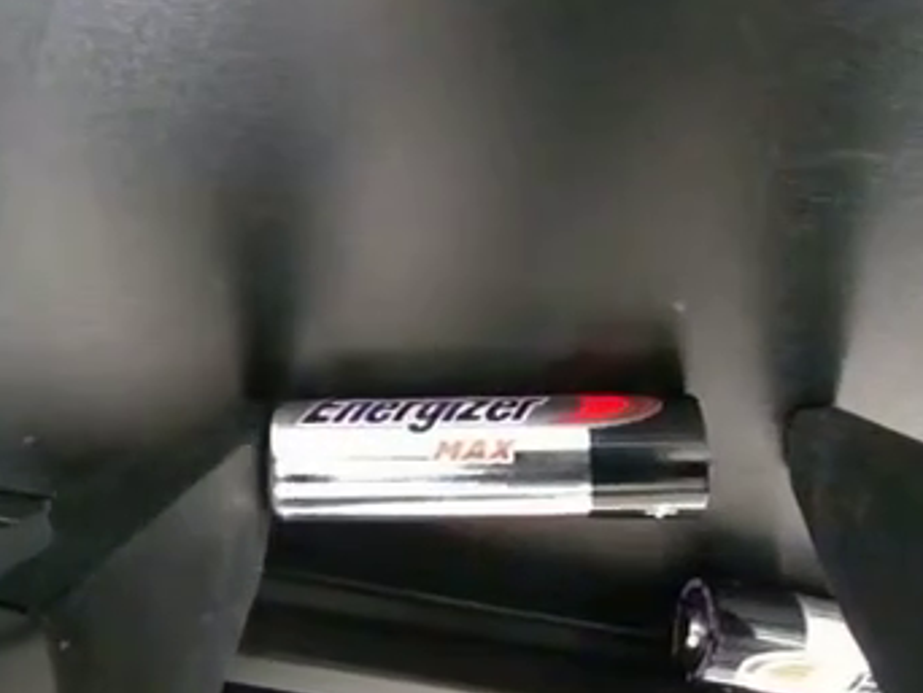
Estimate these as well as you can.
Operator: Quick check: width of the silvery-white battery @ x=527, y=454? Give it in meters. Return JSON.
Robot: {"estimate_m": 0.013}
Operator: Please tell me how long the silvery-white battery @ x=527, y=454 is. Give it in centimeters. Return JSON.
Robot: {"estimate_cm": 5.0}
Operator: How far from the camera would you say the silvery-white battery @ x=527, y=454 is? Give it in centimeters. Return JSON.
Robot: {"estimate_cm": 10.0}
